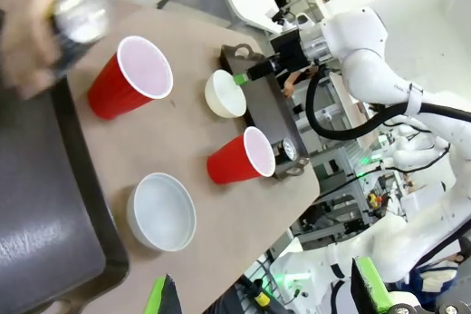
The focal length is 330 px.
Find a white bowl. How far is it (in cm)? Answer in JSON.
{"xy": [160, 206], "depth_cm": 47.9}
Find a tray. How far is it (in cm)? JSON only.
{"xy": [40, 243], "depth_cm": 29.9}
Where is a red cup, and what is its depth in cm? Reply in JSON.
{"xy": [144, 77], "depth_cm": 42.7}
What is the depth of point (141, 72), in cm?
42.5
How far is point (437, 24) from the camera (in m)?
3.38
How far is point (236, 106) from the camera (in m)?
0.70
